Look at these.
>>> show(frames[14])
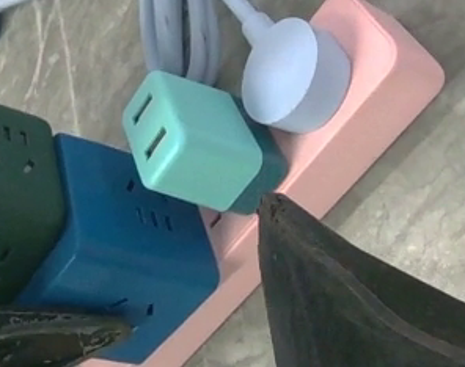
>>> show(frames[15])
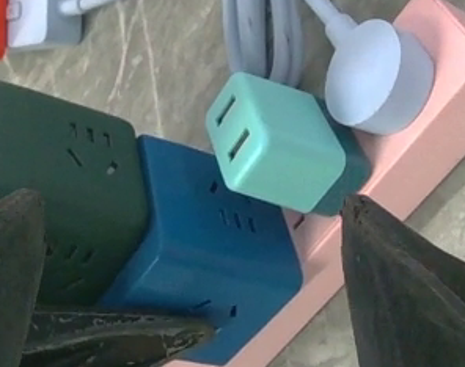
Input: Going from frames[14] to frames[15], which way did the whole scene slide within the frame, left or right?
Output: Right
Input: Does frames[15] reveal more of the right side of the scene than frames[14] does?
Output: No
